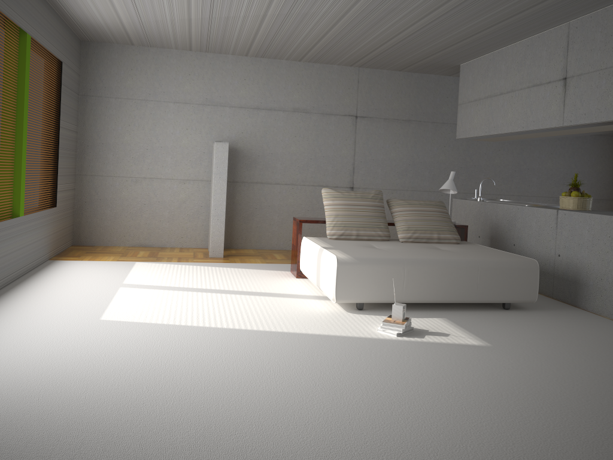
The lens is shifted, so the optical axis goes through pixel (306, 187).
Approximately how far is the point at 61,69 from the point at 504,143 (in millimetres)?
7521

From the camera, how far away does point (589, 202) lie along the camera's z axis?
20.4 ft

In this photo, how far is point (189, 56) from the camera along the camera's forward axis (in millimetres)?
8423

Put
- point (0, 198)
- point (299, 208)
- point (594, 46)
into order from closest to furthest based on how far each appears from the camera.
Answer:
point (0, 198)
point (594, 46)
point (299, 208)

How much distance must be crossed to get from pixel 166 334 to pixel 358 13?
13.4 feet

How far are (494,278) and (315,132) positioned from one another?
14.5ft

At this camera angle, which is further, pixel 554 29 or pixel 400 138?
pixel 400 138

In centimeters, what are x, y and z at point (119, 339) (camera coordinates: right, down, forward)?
(-135, 110, 382)

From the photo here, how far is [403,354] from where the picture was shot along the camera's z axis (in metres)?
3.83

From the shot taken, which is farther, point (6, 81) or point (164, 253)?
point (164, 253)

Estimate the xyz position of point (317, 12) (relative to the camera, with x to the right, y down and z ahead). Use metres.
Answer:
(0.13, -2.02, 6.13)

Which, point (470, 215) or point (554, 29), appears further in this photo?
point (470, 215)

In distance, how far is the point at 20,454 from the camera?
2.26m

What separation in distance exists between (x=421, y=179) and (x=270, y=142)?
2.74m

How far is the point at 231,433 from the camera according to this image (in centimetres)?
254

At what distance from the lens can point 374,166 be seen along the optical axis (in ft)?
30.0

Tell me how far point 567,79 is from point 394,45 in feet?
7.78

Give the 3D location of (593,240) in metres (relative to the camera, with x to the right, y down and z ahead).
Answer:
(2.97, 0.55, 5.47)

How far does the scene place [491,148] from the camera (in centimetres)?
957

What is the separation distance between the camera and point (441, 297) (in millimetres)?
5118

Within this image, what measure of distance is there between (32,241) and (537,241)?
19.4 ft

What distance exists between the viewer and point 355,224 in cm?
626

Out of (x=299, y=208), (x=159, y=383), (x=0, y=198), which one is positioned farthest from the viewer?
(x=299, y=208)
